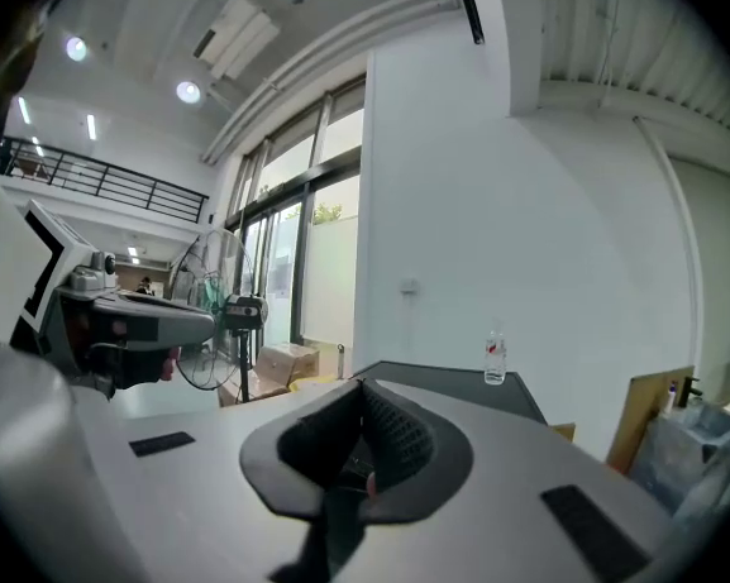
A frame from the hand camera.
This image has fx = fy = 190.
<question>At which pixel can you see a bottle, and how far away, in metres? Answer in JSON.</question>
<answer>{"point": [494, 359], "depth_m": 0.57}</answer>
